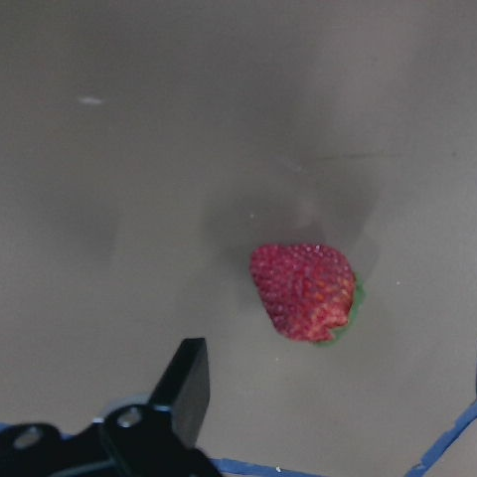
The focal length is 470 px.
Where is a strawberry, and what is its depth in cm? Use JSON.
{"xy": [305, 282], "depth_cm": 15.2}
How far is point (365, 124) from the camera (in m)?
0.14
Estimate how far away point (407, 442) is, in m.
0.24
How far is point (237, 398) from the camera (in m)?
0.21
